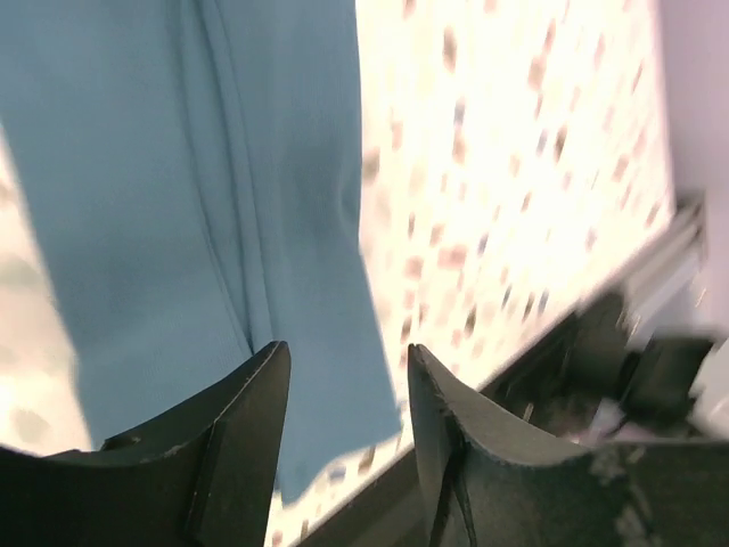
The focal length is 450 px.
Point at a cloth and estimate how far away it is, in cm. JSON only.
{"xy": [183, 133], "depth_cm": 23.5}
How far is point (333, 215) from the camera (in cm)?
29.0
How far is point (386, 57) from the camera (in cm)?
29.4
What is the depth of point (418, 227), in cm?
32.9
